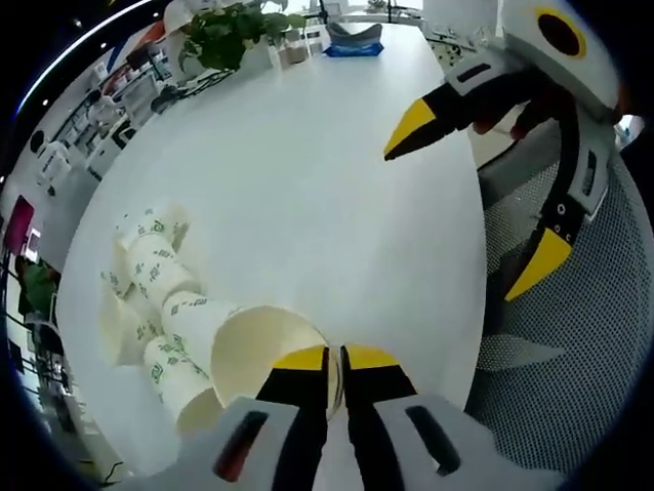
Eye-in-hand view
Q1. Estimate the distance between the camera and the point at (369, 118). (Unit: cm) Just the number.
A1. 28.9

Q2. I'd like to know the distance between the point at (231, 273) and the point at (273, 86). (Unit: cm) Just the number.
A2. 46.1

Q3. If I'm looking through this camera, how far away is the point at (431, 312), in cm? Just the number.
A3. 16.6

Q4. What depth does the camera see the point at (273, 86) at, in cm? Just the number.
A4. 41.3

